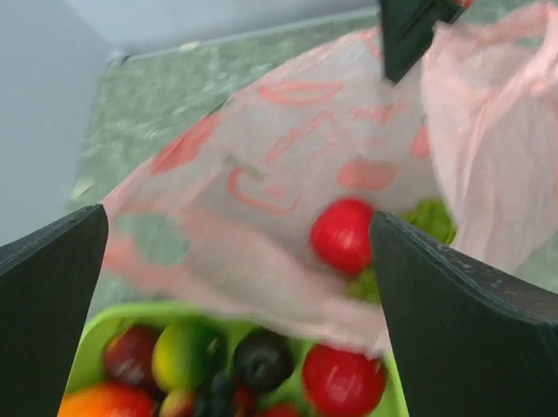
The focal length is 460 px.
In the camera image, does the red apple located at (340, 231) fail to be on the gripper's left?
yes
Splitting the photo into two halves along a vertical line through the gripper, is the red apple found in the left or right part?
right
